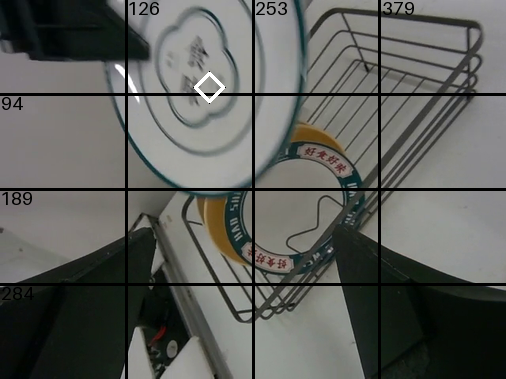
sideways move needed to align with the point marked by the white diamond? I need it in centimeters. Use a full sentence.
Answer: Relative to the jaws, the side-to-side position of the point marked by the white diamond is 2.3 centimetres left.
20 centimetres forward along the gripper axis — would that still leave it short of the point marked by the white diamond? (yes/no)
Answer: No.
